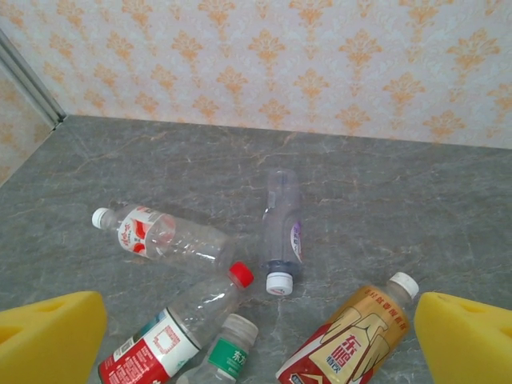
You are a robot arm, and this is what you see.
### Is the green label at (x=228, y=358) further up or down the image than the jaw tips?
down

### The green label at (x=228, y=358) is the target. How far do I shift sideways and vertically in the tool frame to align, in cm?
left 3.3 / down 22.8

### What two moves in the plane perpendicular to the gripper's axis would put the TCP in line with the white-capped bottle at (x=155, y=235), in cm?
left 13.9 / down 16.6

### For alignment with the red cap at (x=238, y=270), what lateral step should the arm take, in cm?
left 2.6

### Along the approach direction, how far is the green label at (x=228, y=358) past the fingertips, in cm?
14.7

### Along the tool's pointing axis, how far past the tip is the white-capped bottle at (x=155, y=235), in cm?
28.1

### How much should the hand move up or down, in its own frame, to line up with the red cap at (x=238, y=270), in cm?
down 18.7

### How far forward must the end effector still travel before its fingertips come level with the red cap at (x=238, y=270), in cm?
23.7

